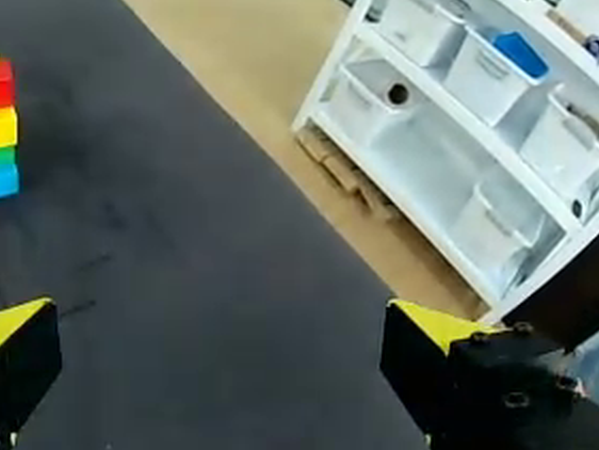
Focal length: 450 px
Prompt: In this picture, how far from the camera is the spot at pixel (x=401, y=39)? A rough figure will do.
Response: 144 centimeters

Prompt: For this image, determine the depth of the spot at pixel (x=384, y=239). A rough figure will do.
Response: 170 centimeters

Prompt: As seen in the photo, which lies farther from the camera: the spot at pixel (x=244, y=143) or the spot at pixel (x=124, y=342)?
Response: the spot at pixel (x=244, y=143)

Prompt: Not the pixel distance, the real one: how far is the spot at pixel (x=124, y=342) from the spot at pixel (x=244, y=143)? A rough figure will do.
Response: 29 centimeters

